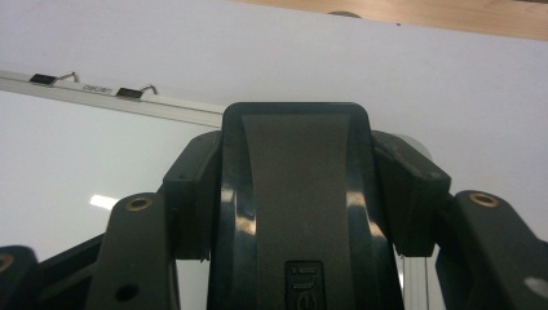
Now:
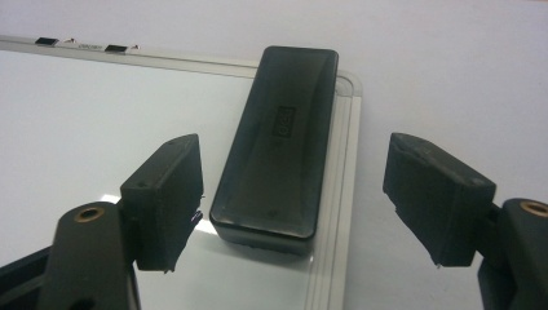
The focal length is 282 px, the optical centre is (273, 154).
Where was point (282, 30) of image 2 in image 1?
[320, 73]
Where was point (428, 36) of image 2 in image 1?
[485, 88]
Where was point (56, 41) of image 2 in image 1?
[55, 80]
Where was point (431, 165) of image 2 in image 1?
on the gripper
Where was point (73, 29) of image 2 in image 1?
[74, 59]
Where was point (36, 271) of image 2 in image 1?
on the gripper
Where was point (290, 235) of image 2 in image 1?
out of view
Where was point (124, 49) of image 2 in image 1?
[140, 95]
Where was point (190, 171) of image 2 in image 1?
on the gripper
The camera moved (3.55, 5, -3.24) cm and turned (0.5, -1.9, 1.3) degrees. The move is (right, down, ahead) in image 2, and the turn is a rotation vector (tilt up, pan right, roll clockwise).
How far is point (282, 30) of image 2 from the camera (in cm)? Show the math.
Match in image 1: (320, 73)
Lens distortion: small
Without the rotation = (320, 73) rotated by (-0.5, 1.9, -1.3) degrees = (328, 74)
Parallax in x = 328 - 282 = 46 px
Pixels from centre = 328 - 273 = 55 px
Depth = (focal length × move right - pixels from centre × move ahead) / parallax = (282 × 3.55 - 55 × (-3.24)) / 46 = (1001.1 - (-178.2)) / 46 = 1179.3 / 46 = 25.6 cm
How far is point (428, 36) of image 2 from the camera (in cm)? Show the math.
Match in image 1: (485, 88)
Lens distortion: small
Without the rotation = (485, 88) rotated by (-0.5, 1.9, -1.3) degrees = (498, 84)
Parallax in x = 498 - 428 = 70 px
Pixels from centre = 498 - 273 = 225 px
Depth = (focal length × move right - pixels from centre × move ahead) / parallax = (282 × 3.55 - 225 × (-3.24)) / 70 = (1001.1 - (-729)) / 70 = 1730.1 / 70 = 24.7 cm
